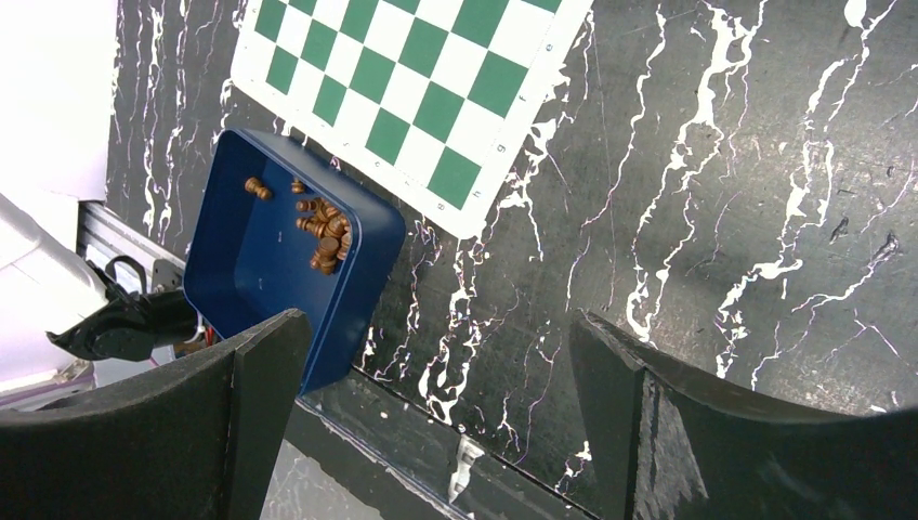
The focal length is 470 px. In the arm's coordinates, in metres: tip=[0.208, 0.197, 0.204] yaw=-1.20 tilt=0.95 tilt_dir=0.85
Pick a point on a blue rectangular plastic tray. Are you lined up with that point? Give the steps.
Blue rectangular plastic tray: at (250, 276)
Spot straight below the gripper: (600, 275)
Gap right in the image ≈ -0.366 m
Gap up in the image ≈ -0.017 m
Image right, in the arm's axes = (cos(yaw), sin(yaw)) = (cos(-1.20), sin(-1.20)) = (0.362, -0.932)
Image up, in the arm's axes = (-sin(yaw), cos(yaw)) = (0.932, 0.362)
Move = gap right · image right + gap up · image up = -0.366 · (0.362, -0.932) + (-0.017) · (0.932, 0.362) = (-0.148, 0.335) m
Goal = tip + move = (0.208, 0.197) + (-0.148, 0.335) = (0.060, 0.532) m
Length of the move = √((-0.148)² + 0.335²) = 0.366 m
Lined up (within 0.02 m)? 0.366 ≥ 0.02, so no
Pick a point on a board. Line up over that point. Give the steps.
Board: at (409, 80)
Spot straight below the gripper: (600, 275)
Gap right in the image ≈ -0.150 m
Gap up in the image ≈ 0.149 m
Image right, in the arm's axes = (cos(yaw), sin(yaw)) = (cos(-1.20), sin(-1.20)) = (0.362, -0.932)
Image up, in the arm's axes = (-sin(yaw), cos(yaw)) = (0.932, 0.362)
Move = gap right · image right + gap up · image up = -0.150 · (0.362, -0.932) + 0.149 · (0.932, 0.362) = (0.085, 0.194) m
Goal = tip + move = (0.208, 0.197) + (0.085, 0.194) = (0.293, 0.391) m
Length of the move = √(0.085² + 0.194²) = 0.212 m
Lined up already (within 0.02 m)? 0.212 ≥ 0.02, so no
